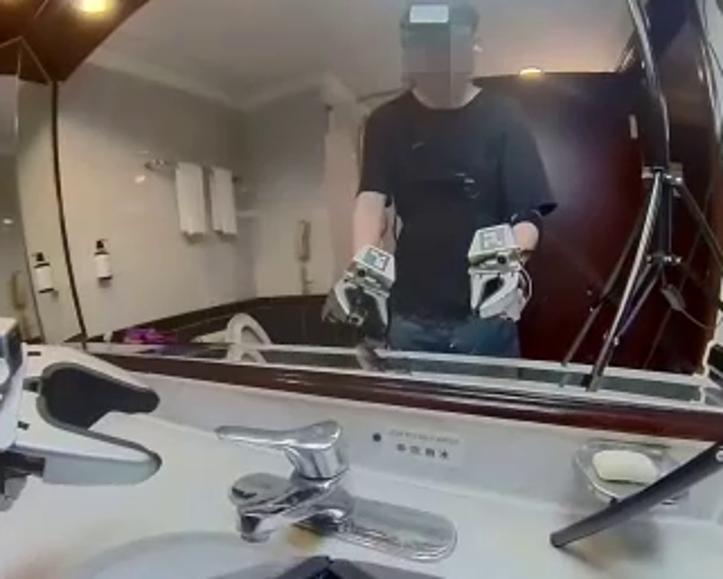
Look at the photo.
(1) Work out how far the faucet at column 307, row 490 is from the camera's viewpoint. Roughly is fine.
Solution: Around 26 cm.
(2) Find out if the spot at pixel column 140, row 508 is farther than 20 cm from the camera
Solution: yes
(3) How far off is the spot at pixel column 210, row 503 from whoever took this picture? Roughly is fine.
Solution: The depth is 33 cm.
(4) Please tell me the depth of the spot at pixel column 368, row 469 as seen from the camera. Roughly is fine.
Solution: The camera is 38 cm from the spot at pixel column 368, row 469.
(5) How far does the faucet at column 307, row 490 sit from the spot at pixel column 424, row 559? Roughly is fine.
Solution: Roughly 13 cm in a straight line.
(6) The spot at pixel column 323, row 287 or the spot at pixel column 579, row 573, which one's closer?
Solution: the spot at pixel column 579, row 573
